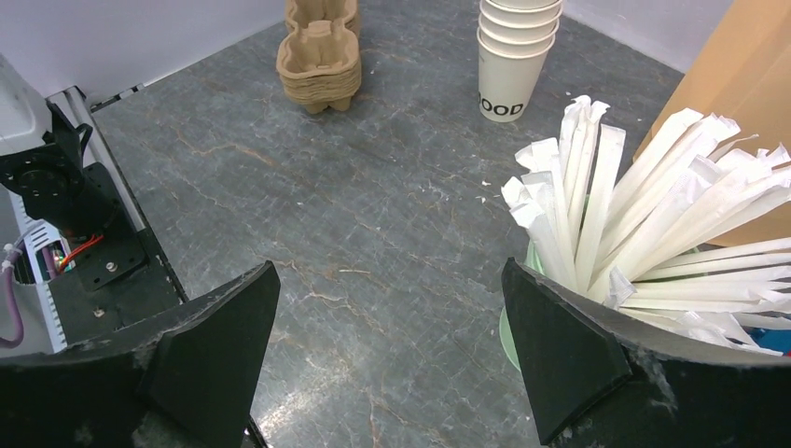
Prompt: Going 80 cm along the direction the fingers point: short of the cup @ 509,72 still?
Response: no

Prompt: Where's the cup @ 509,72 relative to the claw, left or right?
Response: Should be right.

